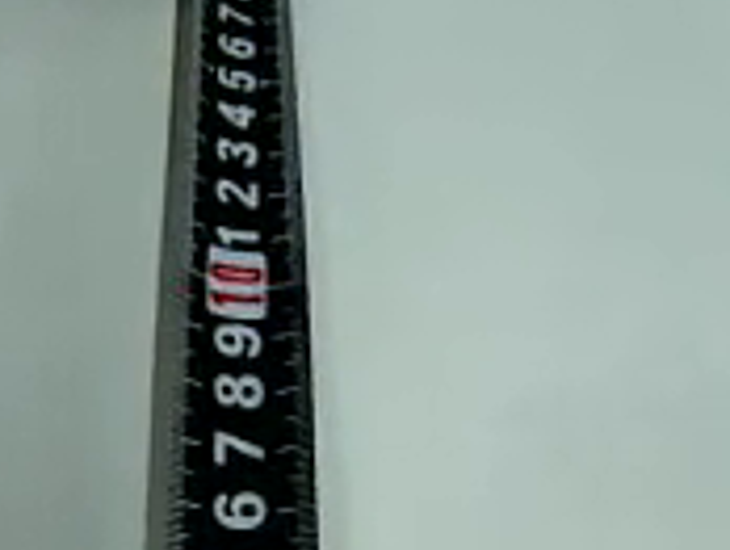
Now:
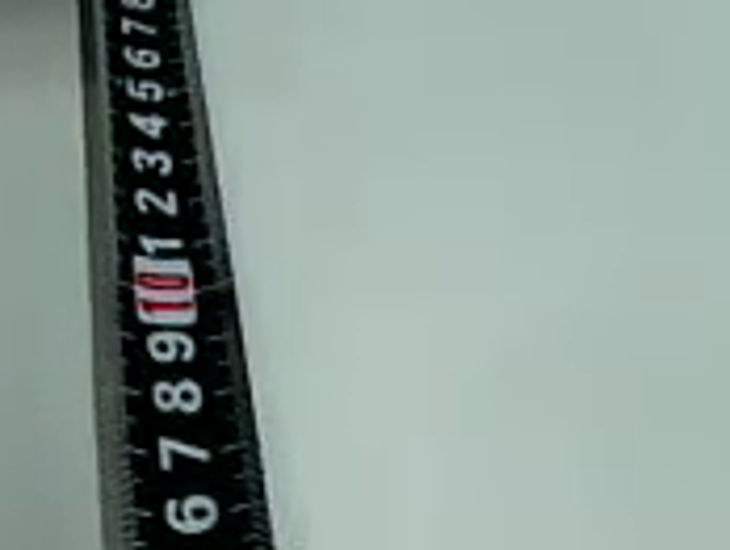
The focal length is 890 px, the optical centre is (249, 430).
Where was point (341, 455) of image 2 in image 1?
[385, 351]
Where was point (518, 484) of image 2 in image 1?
[551, 401]
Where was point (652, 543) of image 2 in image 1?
[675, 476]
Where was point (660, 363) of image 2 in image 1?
[697, 311]
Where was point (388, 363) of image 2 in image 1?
[437, 274]
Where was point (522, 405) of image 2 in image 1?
[561, 329]
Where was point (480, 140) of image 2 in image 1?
[544, 91]
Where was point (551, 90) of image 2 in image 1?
[616, 56]
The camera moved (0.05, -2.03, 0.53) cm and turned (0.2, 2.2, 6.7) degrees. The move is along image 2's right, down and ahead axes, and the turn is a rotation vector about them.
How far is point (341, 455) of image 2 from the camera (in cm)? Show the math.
Same point in image 1: (385, 351)
Lens distortion: small
With the camera's turn undone = (385, 351) rotated by (-0.2, -2.2, -6.7) degrees = (340, 341)
Shift in y = 341 − 455 = -114 px
Pixels from centre = 341 − 430 = -89 px
Depth = (focal length × move down − pixels from centre × move ahead) ÷ shift = (890 × (-2.03) − (-89) × 0.53) ÷ (-114) = (-1806.7 − (-47.17)) ÷ (-114) = -1759.53 ÷ (-114) = 15.4 cm
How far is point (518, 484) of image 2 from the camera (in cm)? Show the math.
Same point in image 1: (551, 401)
Lens distortion: too large to triangulate
Depth ≈ 15.2 cm
